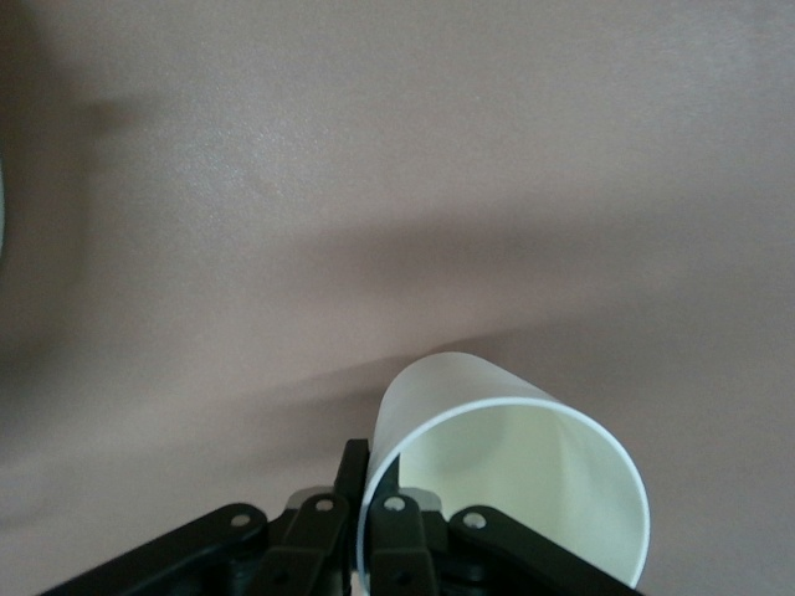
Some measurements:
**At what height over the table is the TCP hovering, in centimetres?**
around 5.6 centimeters

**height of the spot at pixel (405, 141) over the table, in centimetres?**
around 0.0 centimeters

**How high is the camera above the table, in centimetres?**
around 20.6 centimeters

